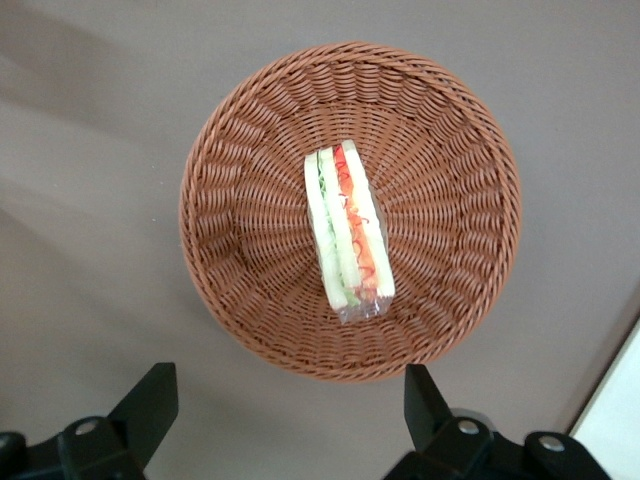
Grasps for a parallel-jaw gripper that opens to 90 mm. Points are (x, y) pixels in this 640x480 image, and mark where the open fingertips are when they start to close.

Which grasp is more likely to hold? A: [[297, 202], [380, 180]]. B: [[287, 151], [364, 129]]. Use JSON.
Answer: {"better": "A", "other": "slips"}

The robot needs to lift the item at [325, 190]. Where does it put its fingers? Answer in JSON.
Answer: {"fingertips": [[300, 259], [406, 248]]}

